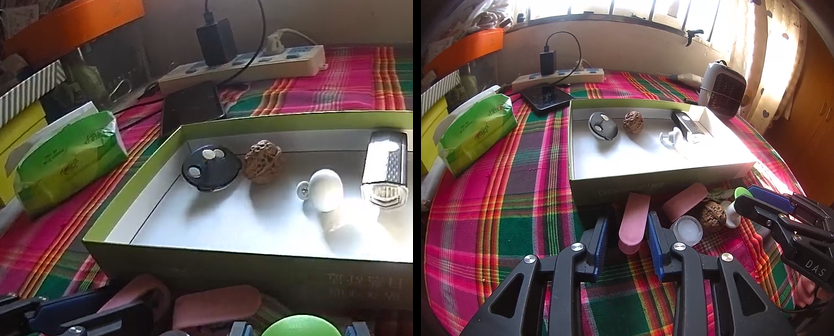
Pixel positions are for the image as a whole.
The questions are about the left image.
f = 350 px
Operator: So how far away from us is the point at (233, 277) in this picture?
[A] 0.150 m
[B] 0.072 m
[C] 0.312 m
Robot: A
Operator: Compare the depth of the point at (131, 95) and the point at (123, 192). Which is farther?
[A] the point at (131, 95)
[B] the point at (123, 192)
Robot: A
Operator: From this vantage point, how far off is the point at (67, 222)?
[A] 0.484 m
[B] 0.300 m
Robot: B
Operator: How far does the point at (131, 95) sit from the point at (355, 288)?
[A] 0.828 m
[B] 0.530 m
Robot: B
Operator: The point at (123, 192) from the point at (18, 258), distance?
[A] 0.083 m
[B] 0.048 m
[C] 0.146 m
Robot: C
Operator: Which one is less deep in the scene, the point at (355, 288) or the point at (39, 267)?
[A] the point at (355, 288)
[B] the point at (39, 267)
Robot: A
